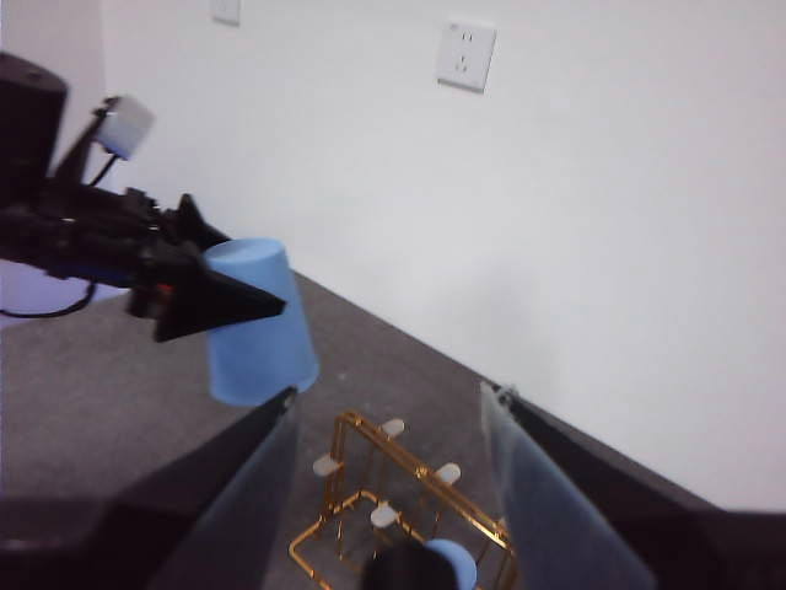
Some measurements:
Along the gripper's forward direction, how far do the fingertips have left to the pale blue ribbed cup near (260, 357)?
241 mm
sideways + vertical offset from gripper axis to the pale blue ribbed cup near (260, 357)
102 mm left, 115 mm down
